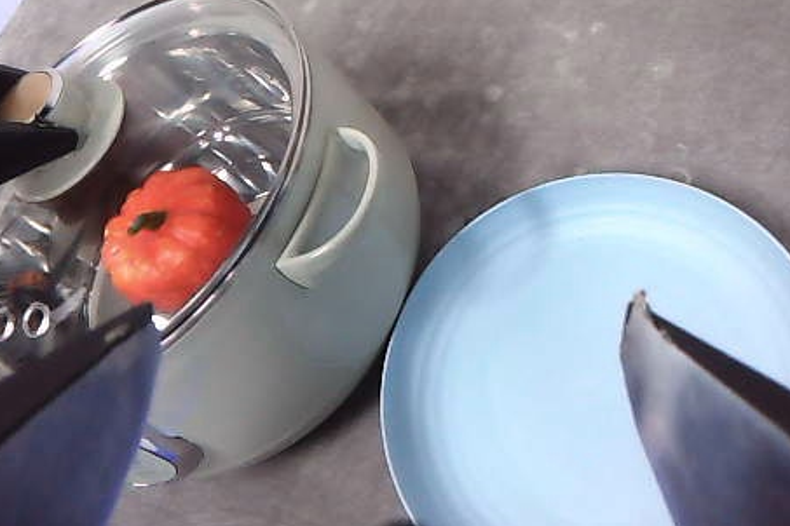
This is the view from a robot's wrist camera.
> Which direction, left or right from the camera's perspective, does the steamer travel if someone pushes it directly toward the orange pumpkin? Answer in JSON.
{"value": "left"}
> Copying the photo's arrangement of the steamer and the orange pumpkin onto a shelf, which side would the steamer occupy, right or left? Answer in JSON.
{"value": "right"}
